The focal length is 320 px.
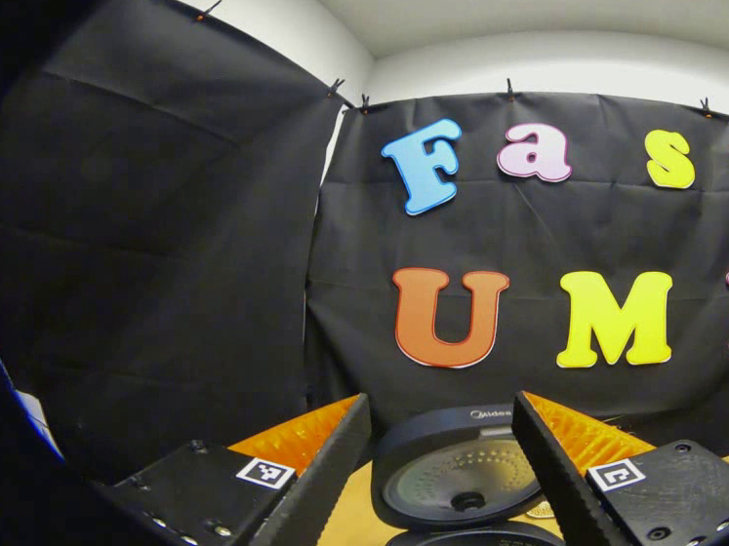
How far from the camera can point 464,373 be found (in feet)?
2.292

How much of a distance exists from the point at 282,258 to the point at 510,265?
0.617m

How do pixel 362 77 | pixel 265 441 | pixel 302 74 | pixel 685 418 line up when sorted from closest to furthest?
pixel 265 441
pixel 685 418
pixel 302 74
pixel 362 77

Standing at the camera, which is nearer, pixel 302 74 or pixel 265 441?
pixel 265 441

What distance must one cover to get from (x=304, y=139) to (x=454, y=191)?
1.686 feet

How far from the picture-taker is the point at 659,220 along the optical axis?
1.714ft

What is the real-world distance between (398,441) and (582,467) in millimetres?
191

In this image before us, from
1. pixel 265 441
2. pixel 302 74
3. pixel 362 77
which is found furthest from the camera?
pixel 362 77

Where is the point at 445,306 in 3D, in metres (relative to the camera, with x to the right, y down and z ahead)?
(0.200, 0.097, 0.755)

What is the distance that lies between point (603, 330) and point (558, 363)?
0.147 meters

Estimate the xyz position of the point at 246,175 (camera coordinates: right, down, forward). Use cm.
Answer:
(-33.8, -28.5, 77.1)

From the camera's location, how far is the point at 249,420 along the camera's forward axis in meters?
0.727

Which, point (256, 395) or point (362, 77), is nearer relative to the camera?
point (256, 395)

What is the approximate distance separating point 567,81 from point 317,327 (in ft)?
4.915

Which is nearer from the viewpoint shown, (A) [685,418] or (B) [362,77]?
(A) [685,418]

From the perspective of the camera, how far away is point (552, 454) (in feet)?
0.249

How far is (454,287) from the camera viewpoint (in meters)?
0.757

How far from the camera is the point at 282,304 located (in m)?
0.859

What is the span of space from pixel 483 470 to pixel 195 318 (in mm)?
683

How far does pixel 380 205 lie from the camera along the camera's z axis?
0.904 metres

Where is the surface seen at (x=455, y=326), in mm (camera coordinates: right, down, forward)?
(219, 151, 735)

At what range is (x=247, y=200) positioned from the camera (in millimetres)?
781

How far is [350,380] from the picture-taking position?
827 millimetres
